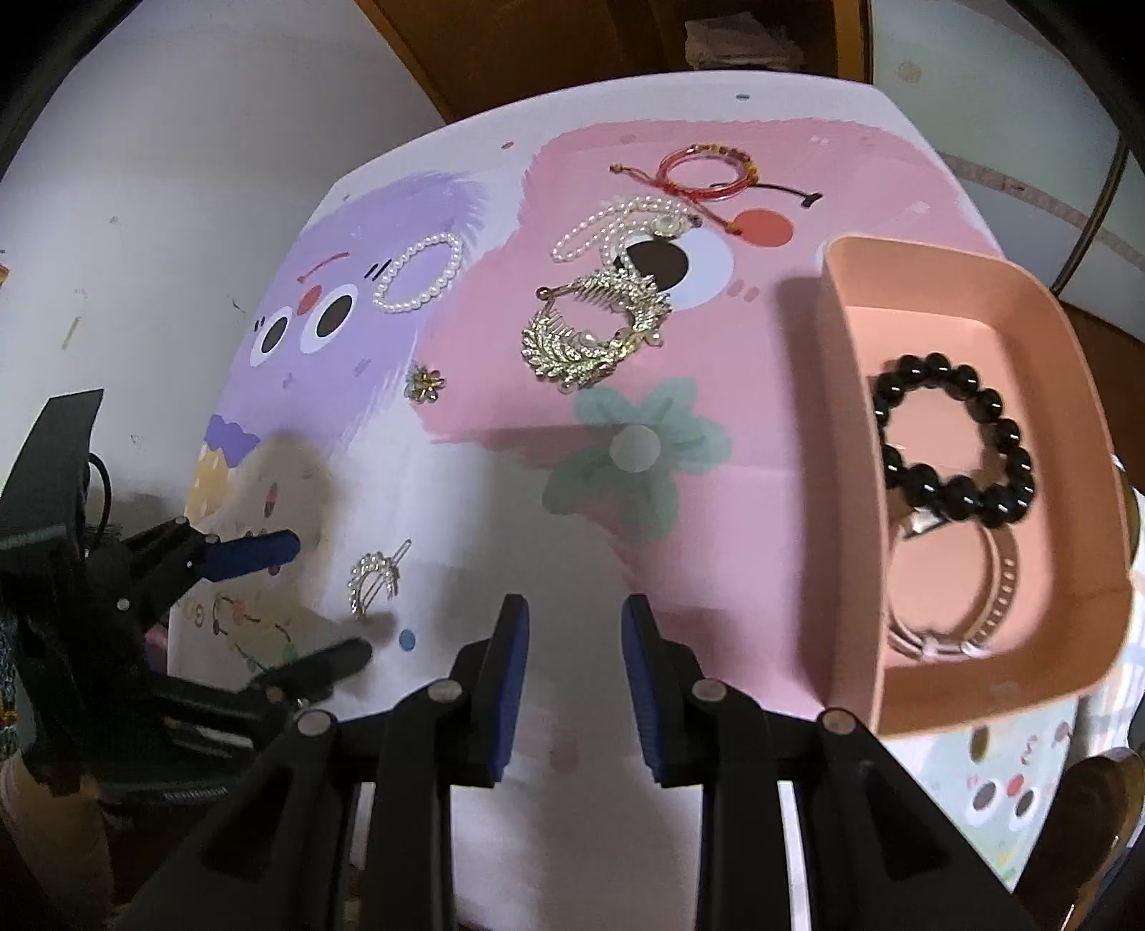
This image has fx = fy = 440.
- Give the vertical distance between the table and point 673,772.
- 90 millimetres
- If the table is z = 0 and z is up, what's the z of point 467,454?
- 0 millimetres
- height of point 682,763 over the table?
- 90 millimetres
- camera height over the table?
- 167 millimetres
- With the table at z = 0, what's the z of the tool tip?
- 39 millimetres
